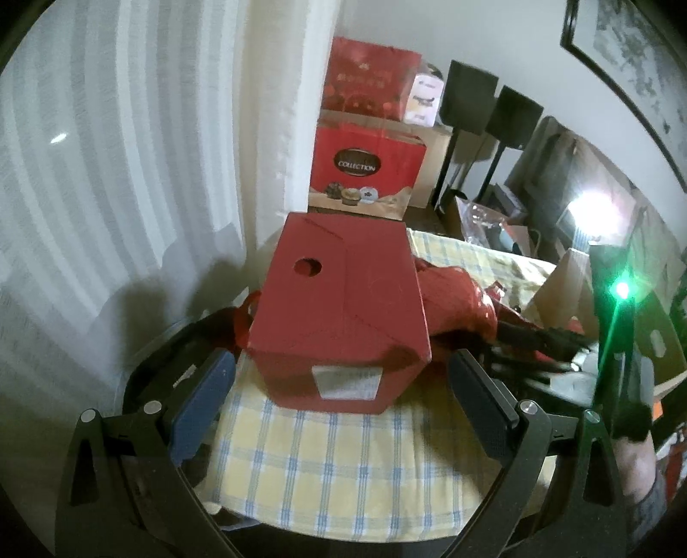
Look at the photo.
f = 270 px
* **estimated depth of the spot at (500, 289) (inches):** 13.4
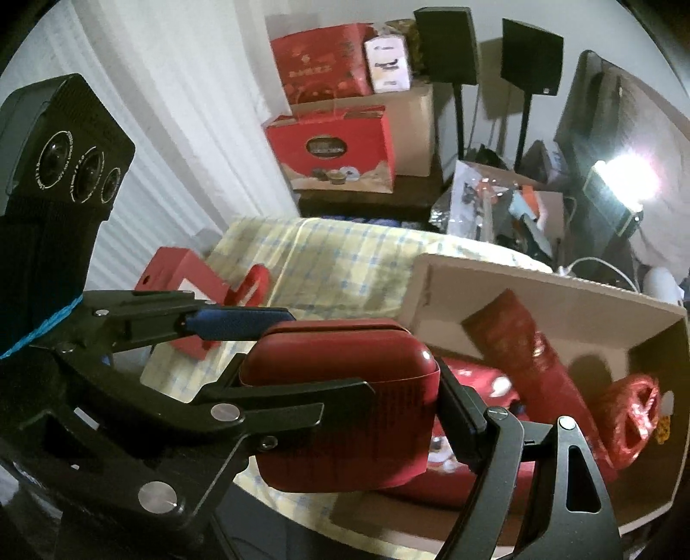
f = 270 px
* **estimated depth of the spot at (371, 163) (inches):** 28.8
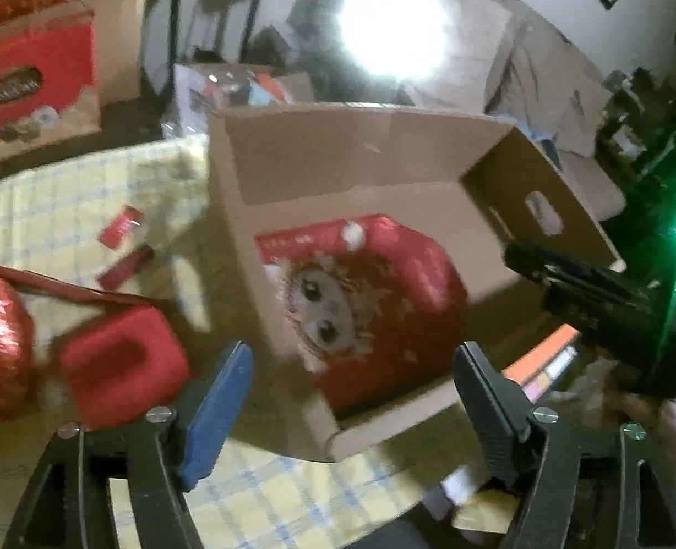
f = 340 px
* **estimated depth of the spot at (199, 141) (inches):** 13.2
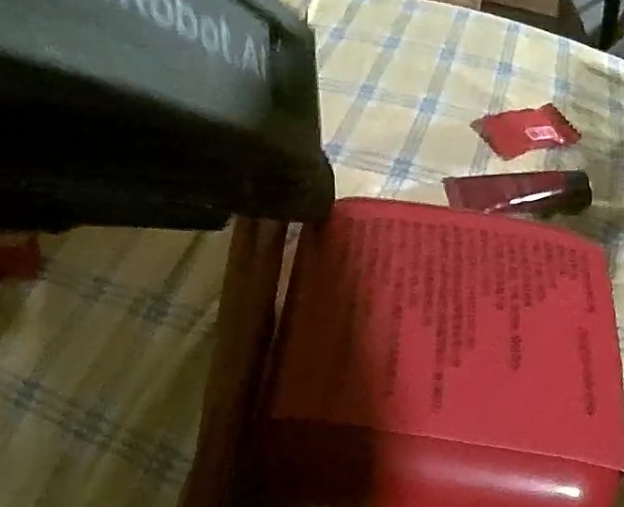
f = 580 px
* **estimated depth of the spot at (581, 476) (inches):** 3.9
